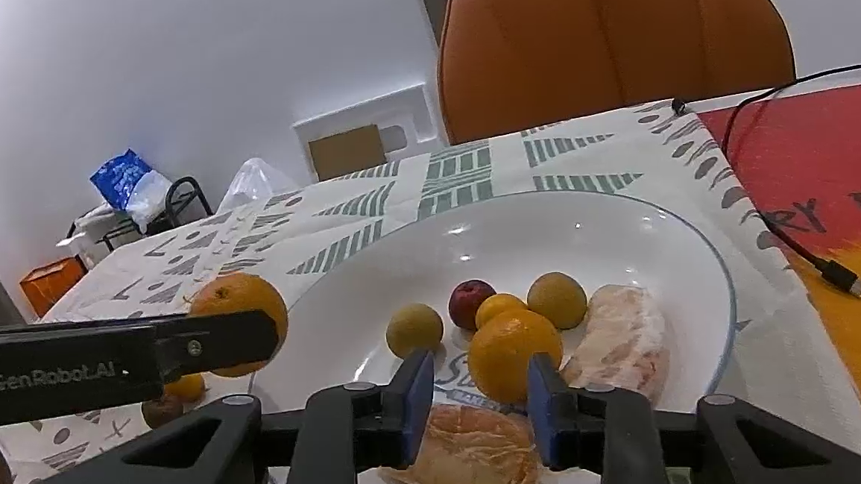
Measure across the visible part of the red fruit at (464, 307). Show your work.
Physical span ≈ 2.4 cm
Opposite edges: (455, 325), (480, 280)
Apparent span = √((480 − 455)² + (325 − 280)²) = 51 px
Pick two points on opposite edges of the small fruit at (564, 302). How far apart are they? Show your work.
Physical span ≈ 2.7 cm
Opposite edges: (535, 282), (584, 316)
Apparent span = √((584 − 535)² + (316 − 282)²) = 60 px
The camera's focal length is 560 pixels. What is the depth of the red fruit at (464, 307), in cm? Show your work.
Distance from the camera = focal length × physical span ÷ apparent span = 560 × 2.4 ÷ 51 = 26.4 cm
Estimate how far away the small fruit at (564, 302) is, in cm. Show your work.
Distance from the camera = focal length × physical span ÷ apparent span = 560 × 2.7 ÷ 60 = 25.2 cm
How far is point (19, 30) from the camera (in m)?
1.576
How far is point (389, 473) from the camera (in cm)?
19.9
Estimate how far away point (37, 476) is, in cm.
25.2
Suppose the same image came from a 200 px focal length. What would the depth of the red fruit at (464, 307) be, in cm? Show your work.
Distance from the camera = focal length × physical span ÷ apparent span = 200 × 2.4 ÷ 51 = 9.4 cm
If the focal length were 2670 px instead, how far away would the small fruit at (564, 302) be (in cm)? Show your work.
Distance from the camera = focal length × physical span ÷ apparent span = 2670 × 2.7 ÷ 60 = 120.2 cm
